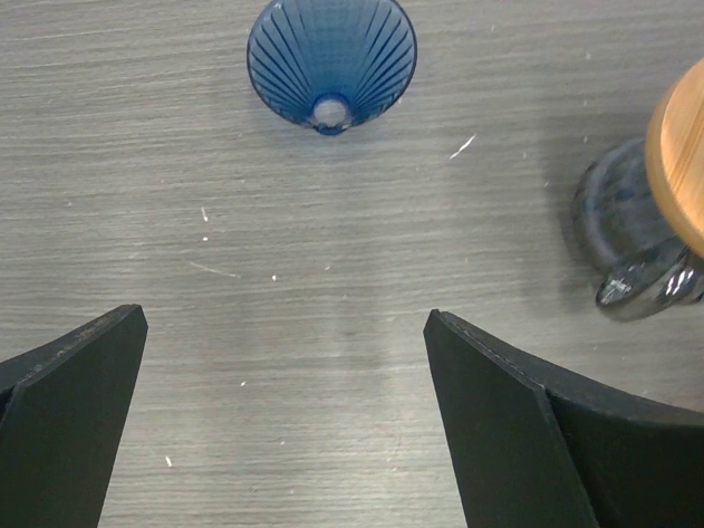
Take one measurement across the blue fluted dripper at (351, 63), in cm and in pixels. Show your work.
Physical span ≈ 9.4 cm
Endpoints: (248, 63), (415, 63)
Span in pixels = 415 - 248 = 167 px
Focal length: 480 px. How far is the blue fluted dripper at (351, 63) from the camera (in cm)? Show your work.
Distance = focal length · physical span / span in pixels = 480 · 9.4 / 167 = 27.0 cm
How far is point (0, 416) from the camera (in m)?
0.076
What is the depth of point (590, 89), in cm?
33.6
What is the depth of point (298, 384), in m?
0.316
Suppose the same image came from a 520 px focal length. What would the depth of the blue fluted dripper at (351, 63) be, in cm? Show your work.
Distance = focal length · physical span / span in pixels = 520 · 9.4 / 167 = 29.3 cm
